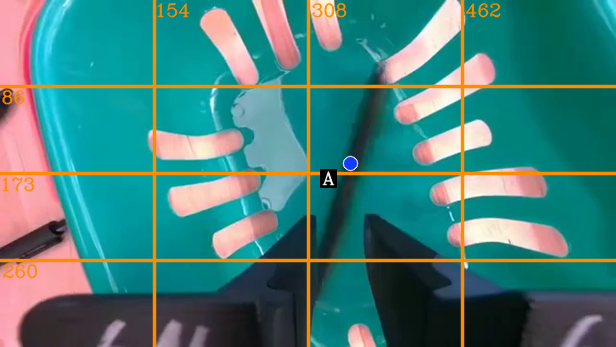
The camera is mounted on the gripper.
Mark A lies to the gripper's right.
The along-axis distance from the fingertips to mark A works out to 8cm.
